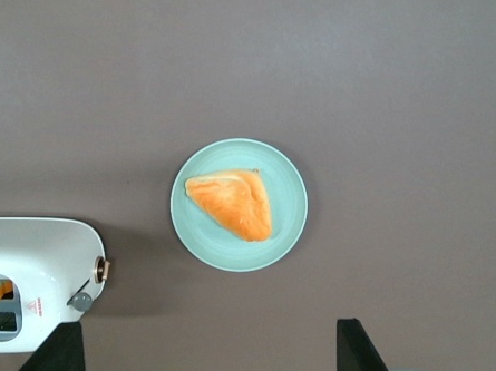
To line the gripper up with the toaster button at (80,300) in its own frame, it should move 19 centimetres left and 15 centimetres down.
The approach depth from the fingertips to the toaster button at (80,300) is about 35 centimetres.
